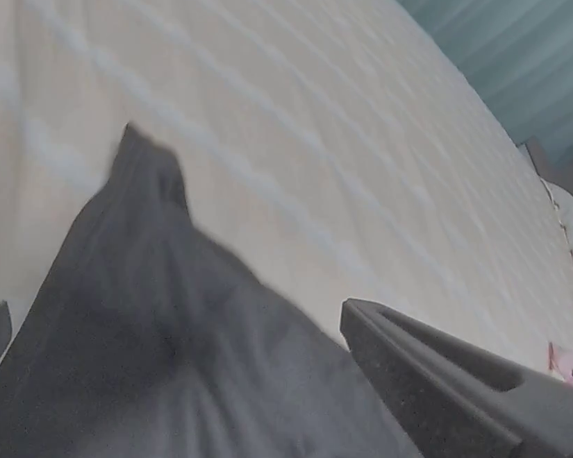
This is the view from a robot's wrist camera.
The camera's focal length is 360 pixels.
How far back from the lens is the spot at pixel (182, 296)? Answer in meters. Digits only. 0.182
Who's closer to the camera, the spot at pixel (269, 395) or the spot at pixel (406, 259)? spot at pixel (269, 395)
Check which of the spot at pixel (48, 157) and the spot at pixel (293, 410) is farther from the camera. spot at pixel (293, 410)
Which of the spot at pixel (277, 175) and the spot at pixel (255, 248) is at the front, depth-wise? spot at pixel (255, 248)
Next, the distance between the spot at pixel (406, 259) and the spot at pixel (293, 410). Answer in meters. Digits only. 0.189
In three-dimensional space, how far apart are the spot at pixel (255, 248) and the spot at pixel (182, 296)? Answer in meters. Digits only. 0.059
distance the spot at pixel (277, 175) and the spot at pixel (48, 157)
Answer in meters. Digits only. 0.158
